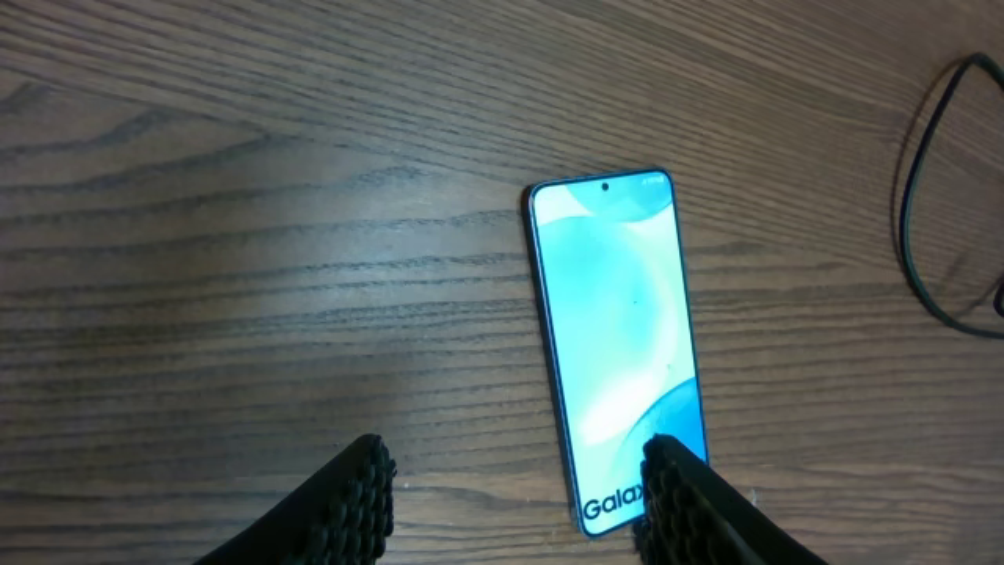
est. length of the phone located at 604,245: 0.157 m
the phone located at 604,245 camera distance: 0.225 m
